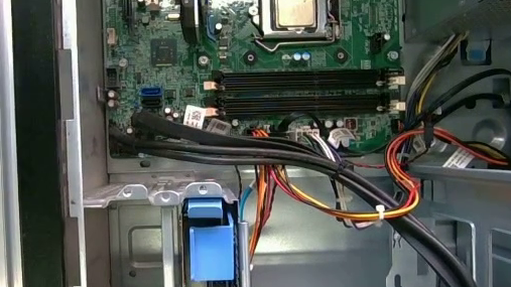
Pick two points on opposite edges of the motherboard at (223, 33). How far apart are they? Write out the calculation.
True size ≈ 24.3 cm
Edge pixels: (105, 33), (398, 33)
Apparent size = 398 − 105 = 293 px
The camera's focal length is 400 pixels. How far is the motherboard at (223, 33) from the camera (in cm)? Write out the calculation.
Distance = focal length × true size ÷ apparent size = 400 × 24.3 ÷ 293 = 33.2 cm
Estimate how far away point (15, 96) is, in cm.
17.3
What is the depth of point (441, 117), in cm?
33.2
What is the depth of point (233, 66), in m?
0.328
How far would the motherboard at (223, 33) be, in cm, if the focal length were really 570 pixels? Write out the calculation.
Distance = focal length × true size ÷ apparent size = 570 × 24.3 ÷ 293 = 47.3 cm
